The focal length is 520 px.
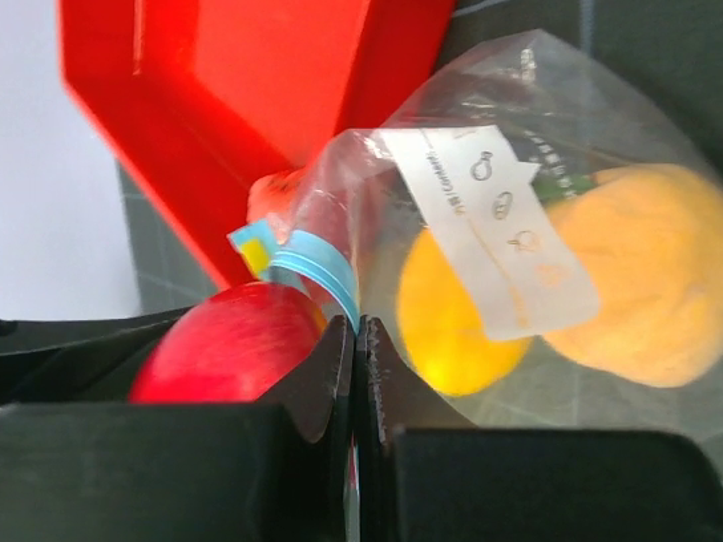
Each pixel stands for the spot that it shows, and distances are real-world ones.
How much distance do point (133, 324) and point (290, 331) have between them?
0.067 metres

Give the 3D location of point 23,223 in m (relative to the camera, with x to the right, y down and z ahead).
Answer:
(-0.444, -0.062, 0.680)

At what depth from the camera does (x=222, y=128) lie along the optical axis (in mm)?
469

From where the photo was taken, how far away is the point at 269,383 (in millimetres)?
137

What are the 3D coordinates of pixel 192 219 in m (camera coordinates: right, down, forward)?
(-0.130, -0.039, 0.400)

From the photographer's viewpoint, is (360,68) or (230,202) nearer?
(360,68)

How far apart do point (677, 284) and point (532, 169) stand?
6.2 cm

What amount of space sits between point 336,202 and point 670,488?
0.470 ft

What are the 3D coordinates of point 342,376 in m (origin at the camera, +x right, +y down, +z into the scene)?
(-0.004, 0.020, 0.097)

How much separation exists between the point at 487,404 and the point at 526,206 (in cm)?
16.5

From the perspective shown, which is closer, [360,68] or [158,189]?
[360,68]

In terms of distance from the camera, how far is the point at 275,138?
40.8cm

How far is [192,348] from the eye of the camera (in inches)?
5.89

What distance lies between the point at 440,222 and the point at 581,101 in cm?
10.2

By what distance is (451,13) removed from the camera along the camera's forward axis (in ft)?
0.869

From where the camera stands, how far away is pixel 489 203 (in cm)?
16.9

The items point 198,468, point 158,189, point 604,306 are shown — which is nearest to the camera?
point 198,468

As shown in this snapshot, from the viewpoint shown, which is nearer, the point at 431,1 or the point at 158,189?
the point at 431,1

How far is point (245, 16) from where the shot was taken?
1.335ft

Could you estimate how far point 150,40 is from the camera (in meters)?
0.541

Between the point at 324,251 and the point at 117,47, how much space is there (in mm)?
534

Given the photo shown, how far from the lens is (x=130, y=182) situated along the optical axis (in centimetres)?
68.1

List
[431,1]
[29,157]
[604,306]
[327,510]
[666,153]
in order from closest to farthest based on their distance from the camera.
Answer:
[327,510] < [604,306] < [666,153] < [431,1] < [29,157]
